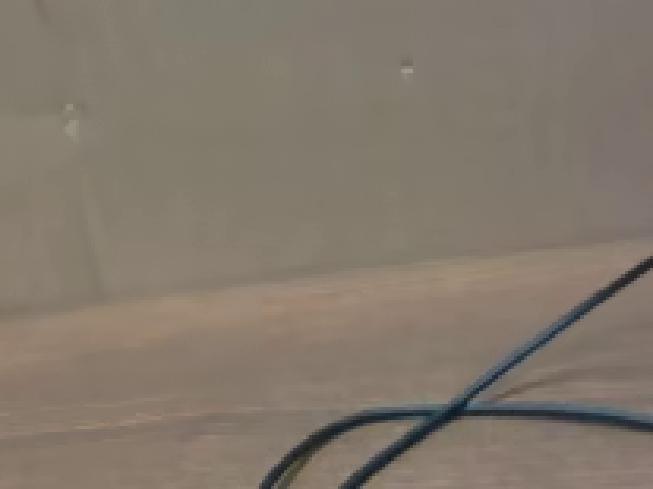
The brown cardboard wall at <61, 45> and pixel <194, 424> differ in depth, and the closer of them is pixel <194, 424>.
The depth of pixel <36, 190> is 0.62 meters.
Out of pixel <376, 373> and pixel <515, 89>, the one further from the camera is pixel <515, 89>.
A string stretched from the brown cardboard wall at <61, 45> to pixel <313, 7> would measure 0.14 meters.
